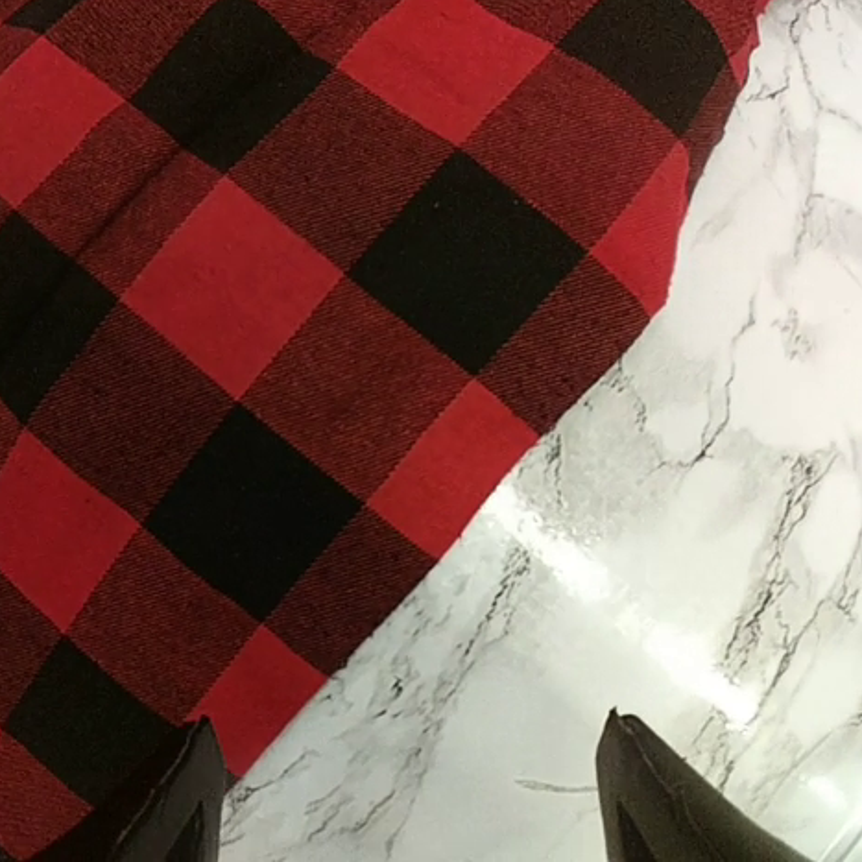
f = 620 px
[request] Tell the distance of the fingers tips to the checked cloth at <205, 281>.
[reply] 0.111m.
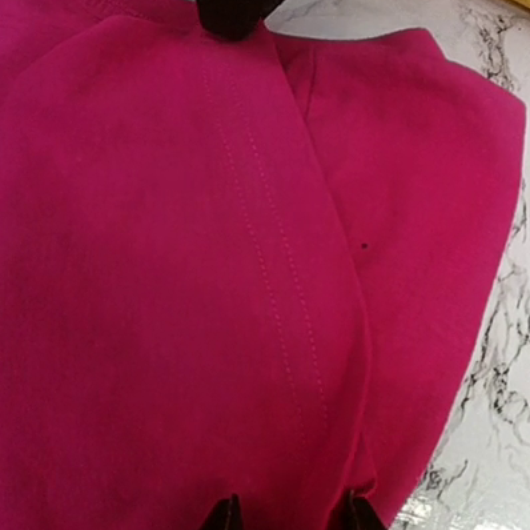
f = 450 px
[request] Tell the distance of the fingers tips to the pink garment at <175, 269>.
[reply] 0.066m.
